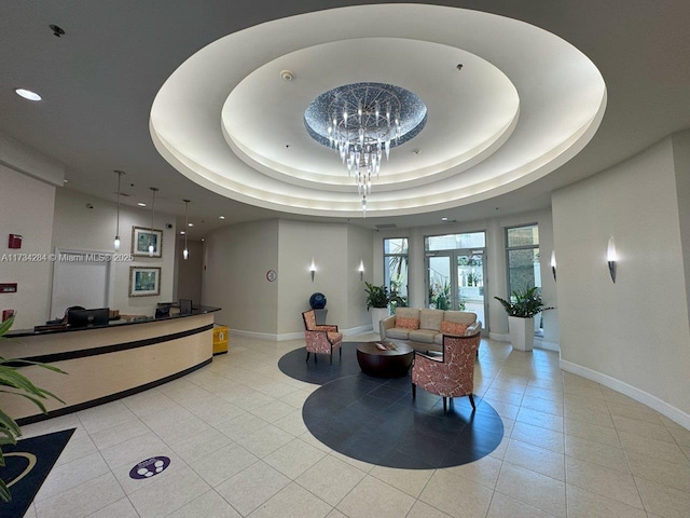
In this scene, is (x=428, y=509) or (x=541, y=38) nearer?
(x=428, y=509)

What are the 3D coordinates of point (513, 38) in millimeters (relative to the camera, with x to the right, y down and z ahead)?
(1597, -2087, 2648)

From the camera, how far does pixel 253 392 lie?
420cm

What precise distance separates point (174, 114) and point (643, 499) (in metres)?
6.26

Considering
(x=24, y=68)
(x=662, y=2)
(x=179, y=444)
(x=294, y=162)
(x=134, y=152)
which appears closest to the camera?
(x=662, y=2)

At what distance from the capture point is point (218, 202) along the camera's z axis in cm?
617

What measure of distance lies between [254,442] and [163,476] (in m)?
0.81

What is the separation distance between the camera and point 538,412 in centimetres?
358

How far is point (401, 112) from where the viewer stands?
4.28 m

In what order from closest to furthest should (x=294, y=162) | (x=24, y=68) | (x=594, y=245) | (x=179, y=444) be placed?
(x=24, y=68) → (x=179, y=444) → (x=594, y=245) → (x=294, y=162)

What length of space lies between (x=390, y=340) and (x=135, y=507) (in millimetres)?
4886

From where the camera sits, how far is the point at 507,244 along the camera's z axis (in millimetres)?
7727

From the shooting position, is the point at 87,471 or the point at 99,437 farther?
the point at 99,437

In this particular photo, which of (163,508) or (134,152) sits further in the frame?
(134,152)

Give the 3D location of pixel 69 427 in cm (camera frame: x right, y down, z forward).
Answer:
(-316, 193, 321)

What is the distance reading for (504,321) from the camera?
7.58 meters

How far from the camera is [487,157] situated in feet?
16.0

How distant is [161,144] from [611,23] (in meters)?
4.81

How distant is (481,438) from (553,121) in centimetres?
426

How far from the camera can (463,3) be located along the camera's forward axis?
183 centimetres

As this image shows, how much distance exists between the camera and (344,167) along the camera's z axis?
6281 mm

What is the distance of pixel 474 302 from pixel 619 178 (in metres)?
4.78

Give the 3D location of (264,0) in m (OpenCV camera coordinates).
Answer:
(-0.52, -1.66, 1.80)
